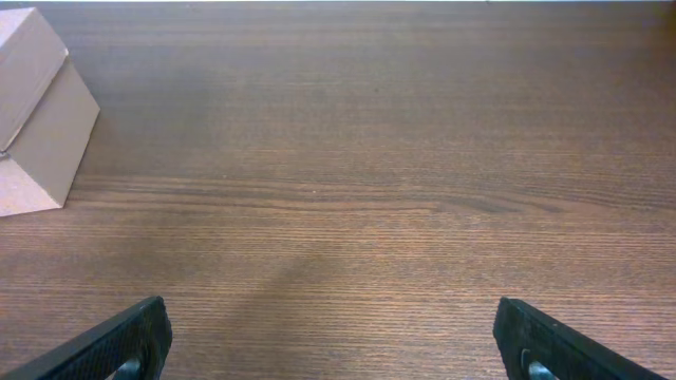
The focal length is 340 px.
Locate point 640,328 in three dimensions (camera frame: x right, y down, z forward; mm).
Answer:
(187, 86, 208)

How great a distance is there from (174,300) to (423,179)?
0.207m

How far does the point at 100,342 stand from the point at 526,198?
291mm

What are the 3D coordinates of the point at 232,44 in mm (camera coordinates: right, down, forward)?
(-133, -188, 445)

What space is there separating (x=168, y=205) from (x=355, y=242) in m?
0.151

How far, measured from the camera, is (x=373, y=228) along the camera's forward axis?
0.257 m

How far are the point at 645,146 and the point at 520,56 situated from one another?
0.177 m

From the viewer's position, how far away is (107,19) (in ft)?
1.639

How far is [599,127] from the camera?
336mm

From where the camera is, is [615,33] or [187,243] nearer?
[187,243]

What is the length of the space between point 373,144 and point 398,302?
0.497 feet

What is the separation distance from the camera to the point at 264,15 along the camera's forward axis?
50.7cm

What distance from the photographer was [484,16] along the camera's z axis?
0.505 m

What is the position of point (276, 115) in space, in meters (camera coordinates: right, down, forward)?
(-0.059, -0.074, 0.347)

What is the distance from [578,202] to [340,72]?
272 millimetres

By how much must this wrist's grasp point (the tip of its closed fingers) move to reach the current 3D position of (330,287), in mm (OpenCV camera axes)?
(-3, 30, 131)

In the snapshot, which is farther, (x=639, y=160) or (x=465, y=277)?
(x=639, y=160)

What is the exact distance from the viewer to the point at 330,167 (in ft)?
0.981

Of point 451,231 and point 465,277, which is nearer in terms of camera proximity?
point 465,277

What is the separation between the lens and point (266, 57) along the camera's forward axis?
42.5 cm

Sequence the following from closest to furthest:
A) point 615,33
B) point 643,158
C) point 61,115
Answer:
1. point 61,115
2. point 643,158
3. point 615,33

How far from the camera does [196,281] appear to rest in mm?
229

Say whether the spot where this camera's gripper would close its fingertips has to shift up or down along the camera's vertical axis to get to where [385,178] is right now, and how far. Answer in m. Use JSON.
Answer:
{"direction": "up", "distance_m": 0.043}

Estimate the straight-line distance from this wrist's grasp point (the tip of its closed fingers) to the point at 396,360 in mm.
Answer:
126

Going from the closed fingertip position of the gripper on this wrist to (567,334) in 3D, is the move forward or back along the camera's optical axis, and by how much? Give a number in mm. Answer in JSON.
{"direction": "back", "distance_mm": 24}

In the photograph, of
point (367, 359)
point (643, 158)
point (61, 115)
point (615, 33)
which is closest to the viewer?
point (367, 359)

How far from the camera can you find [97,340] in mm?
68
